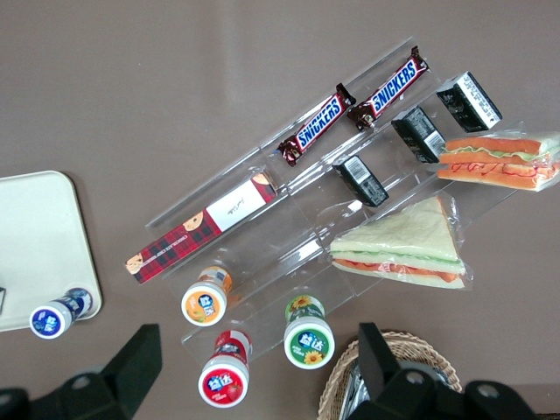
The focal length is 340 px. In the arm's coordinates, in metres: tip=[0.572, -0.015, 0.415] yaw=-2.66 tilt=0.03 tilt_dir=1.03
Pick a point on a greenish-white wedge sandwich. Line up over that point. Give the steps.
Greenish-white wedge sandwich: at (402, 244)
Spot straight below the gripper: (285, 206)
Offset right in the picture ≈ 0.129 m
Offset up in the picture ≈ -0.014 m
Picture right, in the arm's axes = (cos(yaw), sin(yaw)) = (cos(-2.66), sin(-2.66)) = (-0.886, -0.463)
Picture up, in the arm's axes = (-sin(yaw), cos(yaw)) = (0.463, -0.886)
Move = offset right · picture right + offset up · picture up = 0.129 · (-0.886, -0.463) + (-0.014) · (0.463, -0.886) = (-0.121, -0.047) m
Goal = tip + move = (0.572, -0.015) + (-0.121, -0.047) = (0.451, -0.062) m
Distance to move = √((-0.121)² + (-0.047)²) = 0.130 m
Lined up to begin with (within 0.02 m)? 0.130 ≥ 0.02, so no
